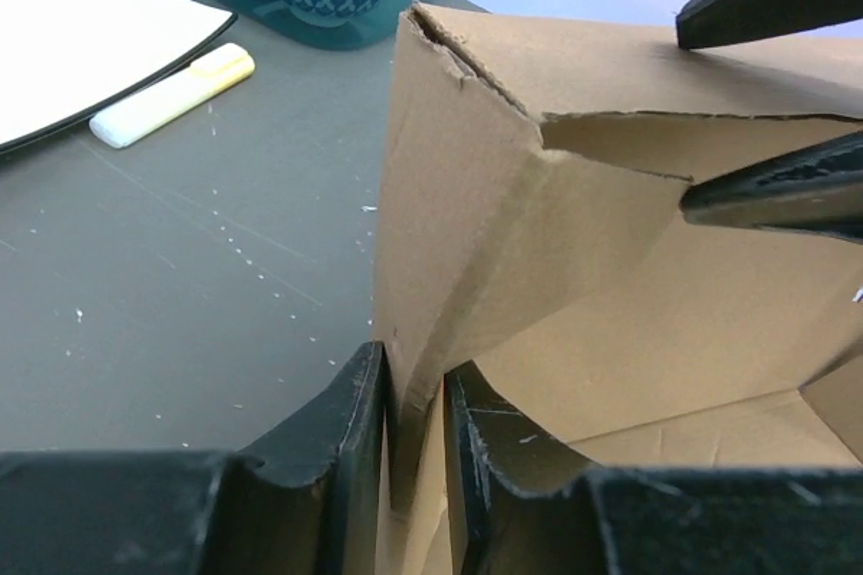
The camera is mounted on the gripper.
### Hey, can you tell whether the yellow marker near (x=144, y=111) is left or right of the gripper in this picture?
Left

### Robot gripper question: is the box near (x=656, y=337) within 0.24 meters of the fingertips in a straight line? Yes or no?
Yes

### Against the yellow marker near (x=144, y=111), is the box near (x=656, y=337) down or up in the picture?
Down

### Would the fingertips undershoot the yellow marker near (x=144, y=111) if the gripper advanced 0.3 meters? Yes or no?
No

